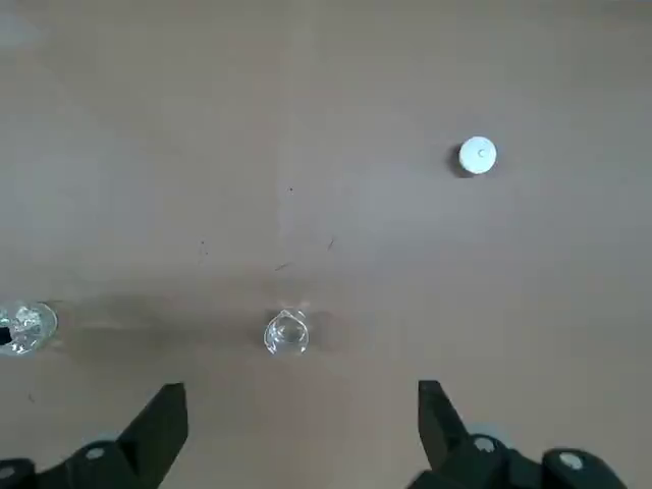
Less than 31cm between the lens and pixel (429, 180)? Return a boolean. False
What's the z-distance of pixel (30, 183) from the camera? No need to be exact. 60cm.
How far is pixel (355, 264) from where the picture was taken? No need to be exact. 60cm.
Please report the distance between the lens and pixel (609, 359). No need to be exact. 60cm.
